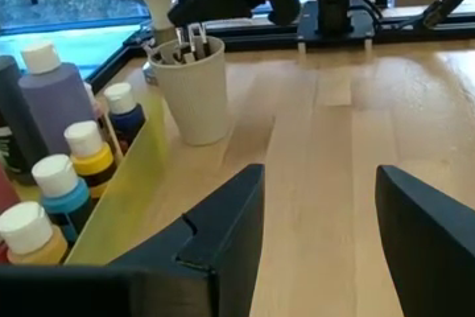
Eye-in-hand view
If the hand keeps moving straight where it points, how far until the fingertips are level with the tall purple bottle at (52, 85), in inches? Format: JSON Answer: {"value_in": 10.0}
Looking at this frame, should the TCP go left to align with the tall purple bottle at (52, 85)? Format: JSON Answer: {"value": true}
